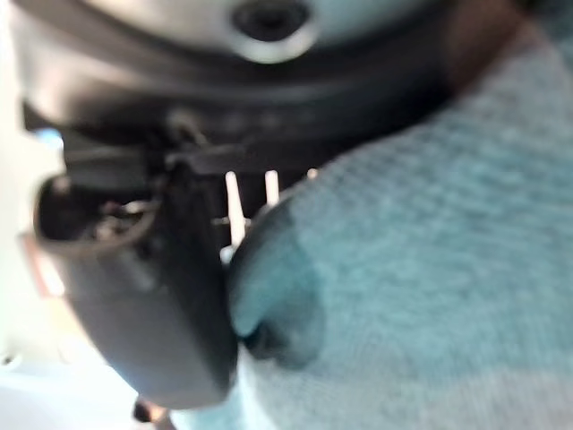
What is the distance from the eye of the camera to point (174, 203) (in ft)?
0.193

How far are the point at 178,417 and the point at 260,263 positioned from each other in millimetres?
59

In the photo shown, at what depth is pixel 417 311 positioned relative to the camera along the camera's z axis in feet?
0.209

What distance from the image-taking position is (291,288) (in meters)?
0.071

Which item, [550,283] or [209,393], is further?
[209,393]

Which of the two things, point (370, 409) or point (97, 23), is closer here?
point (97, 23)

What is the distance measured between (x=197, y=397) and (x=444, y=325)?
0.221 feet

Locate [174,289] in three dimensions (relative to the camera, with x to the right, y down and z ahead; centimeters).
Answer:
(-2.4, 1.4, 5.8)

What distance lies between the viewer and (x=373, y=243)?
0.061m

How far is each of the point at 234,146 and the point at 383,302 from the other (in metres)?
0.052

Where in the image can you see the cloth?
(430, 296)

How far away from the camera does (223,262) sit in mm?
77

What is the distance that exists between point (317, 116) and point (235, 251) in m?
0.043

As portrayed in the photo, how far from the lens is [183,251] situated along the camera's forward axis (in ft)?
0.198

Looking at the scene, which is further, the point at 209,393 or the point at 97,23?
the point at 209,393

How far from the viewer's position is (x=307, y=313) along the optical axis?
7.2cm

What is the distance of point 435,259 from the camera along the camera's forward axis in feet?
0.202

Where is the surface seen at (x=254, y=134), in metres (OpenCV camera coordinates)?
(-0.007, -0.020, 0.061)
